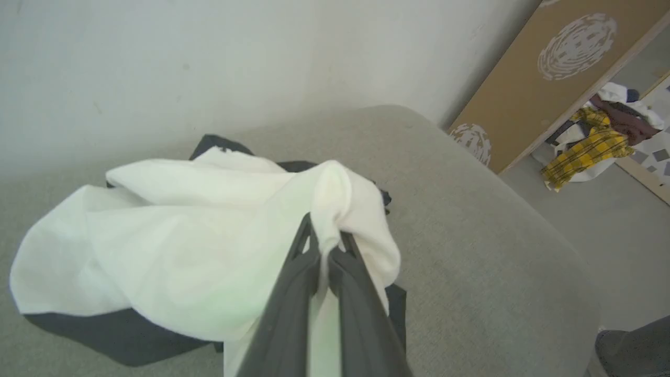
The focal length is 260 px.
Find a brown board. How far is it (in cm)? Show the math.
Pixel: (549, 78)
Edge pixels: (522, 30), (585, 92)
Size in the image = √((585 - 522)² + (92 - 30)²) = 88 px
Physical size ≈ 24.6 cm
Distance = focal length · physical size / size in the image = 260 · 24.6 / 88 = 72.7 cm
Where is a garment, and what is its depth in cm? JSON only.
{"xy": [183, 246], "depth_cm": 17.1}
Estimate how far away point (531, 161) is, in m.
1.29
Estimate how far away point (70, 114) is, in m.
0.34
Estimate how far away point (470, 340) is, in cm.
25.1
